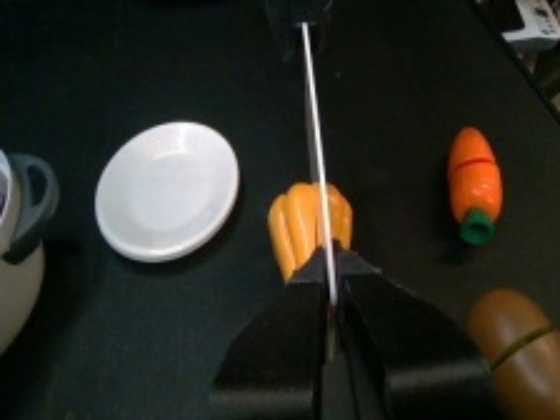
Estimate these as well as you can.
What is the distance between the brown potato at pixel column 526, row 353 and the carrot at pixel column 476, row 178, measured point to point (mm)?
108 mm
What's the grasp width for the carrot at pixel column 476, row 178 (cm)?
4 cm
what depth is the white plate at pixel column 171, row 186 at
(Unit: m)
0.31 m
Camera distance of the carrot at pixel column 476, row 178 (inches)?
11 in
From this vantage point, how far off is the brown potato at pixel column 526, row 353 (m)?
0.21 m
